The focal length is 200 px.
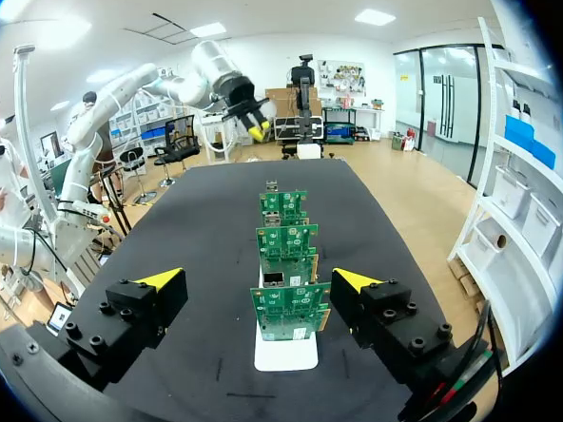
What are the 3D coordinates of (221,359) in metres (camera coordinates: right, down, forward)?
(-0.075, 0.199, 0.203)

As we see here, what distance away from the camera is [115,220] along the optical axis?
1865 millimetres

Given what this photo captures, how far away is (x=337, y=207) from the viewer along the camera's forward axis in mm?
501

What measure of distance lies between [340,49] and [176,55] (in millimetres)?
3646

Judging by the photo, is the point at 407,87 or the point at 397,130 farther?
the point at 397,130

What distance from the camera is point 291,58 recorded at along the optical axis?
10.627ft

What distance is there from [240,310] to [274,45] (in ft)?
14.796

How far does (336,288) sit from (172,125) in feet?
10.295

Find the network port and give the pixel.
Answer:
(272, 278)

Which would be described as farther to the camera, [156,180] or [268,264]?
[156,180]

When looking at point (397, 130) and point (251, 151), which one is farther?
point (397, 130)

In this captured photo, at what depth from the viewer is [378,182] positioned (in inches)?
89.24

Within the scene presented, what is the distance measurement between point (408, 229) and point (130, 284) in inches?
73.25

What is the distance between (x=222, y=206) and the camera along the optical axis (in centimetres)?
54.0

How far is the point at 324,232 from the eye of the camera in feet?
1.391

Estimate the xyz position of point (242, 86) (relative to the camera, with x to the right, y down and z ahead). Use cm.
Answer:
(-8.4, -28.6, 38.9)

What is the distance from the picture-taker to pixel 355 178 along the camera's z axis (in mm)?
641

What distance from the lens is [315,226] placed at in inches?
8.15
